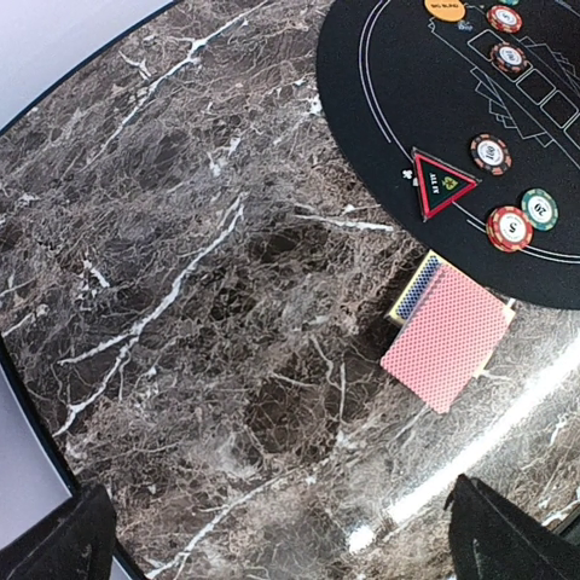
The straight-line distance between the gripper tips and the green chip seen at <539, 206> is three hundred sixty millimetres.
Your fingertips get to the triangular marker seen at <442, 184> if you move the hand one hundred forty-seven millimetres to the right, thirty-seven millimetres up and two hundred eighty-six millimetres forward.
